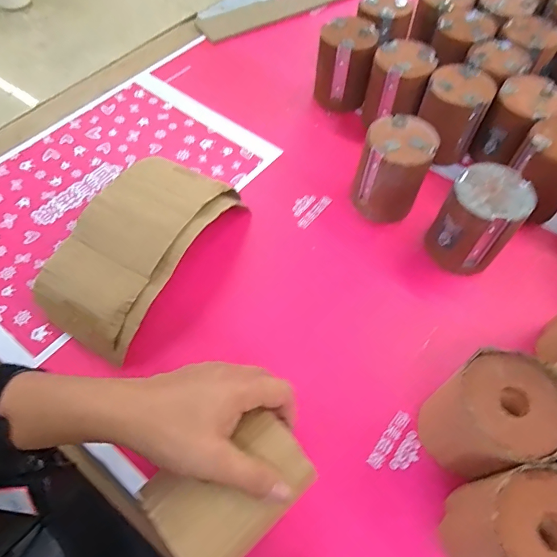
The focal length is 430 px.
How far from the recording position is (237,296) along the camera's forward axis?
1.608 feet

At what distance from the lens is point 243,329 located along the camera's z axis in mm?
476

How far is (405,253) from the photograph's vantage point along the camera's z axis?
1.708 feet

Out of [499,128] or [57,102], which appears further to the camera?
[57,102]

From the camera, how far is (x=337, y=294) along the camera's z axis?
1.656ft

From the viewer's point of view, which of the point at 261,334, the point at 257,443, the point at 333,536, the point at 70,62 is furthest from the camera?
the point at 70,62

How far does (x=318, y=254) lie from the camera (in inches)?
20.66

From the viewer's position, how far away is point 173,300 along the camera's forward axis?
1.535 ft

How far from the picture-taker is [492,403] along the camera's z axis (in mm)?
324

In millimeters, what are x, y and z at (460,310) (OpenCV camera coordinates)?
(202, 36, 477)

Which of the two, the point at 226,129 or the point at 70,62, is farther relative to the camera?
the point at 70,62

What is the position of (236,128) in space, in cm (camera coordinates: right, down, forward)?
(-6.1, -21.7, 62.4)

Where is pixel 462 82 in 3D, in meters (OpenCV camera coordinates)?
(0.227, -0.242, 0.529)

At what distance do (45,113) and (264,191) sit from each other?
35.3 cm

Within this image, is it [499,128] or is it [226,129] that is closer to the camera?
[499,128]

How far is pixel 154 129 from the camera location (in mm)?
616

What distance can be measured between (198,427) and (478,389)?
21.0cm

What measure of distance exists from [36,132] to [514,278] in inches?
25.65

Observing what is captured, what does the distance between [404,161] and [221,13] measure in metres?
0.537

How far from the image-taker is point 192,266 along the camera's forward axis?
48.8 centimetres

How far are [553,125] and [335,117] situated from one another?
27.9 cm

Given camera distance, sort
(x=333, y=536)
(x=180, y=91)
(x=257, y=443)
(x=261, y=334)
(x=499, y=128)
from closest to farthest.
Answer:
1. (x=257, y=443)
2. (x=333, y=536)
3. (x=261, y=334)
4. (x=499, y=128)
5. (x=180, y=91)

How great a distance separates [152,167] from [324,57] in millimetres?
298
